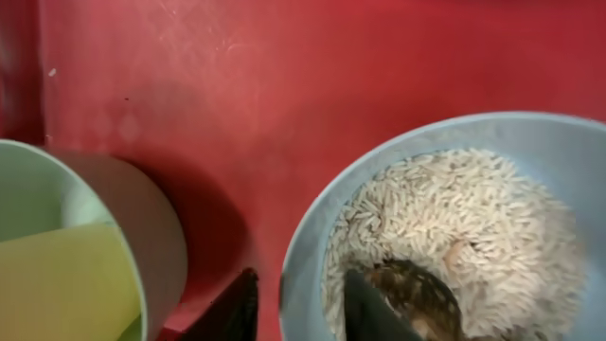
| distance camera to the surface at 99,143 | 162 mm |
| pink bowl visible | no |
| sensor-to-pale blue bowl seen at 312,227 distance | 114 mm |
